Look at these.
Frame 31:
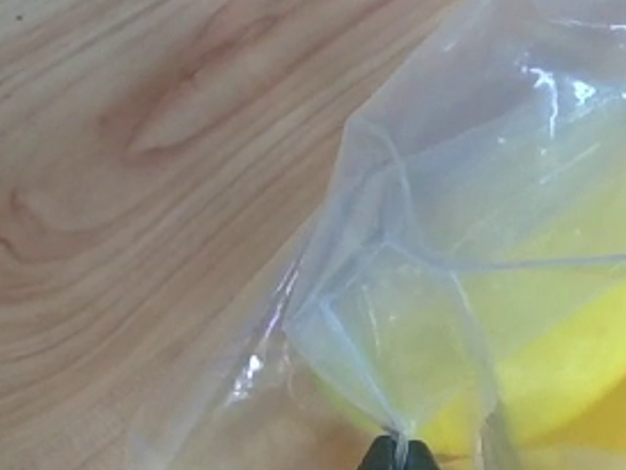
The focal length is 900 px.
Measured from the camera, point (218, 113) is 21 cm away.
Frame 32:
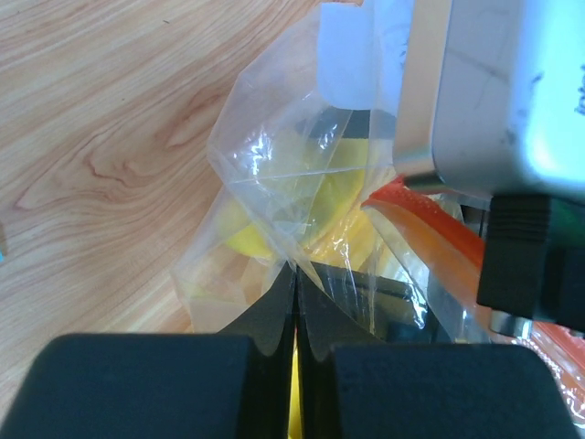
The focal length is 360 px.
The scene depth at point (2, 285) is 18 cm.
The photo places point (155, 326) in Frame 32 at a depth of 22 cm.
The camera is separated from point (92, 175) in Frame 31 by 20 cm.
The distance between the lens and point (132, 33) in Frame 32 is 20 cm.
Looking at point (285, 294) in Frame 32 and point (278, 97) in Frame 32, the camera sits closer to point (285, 294) in Frame 32.
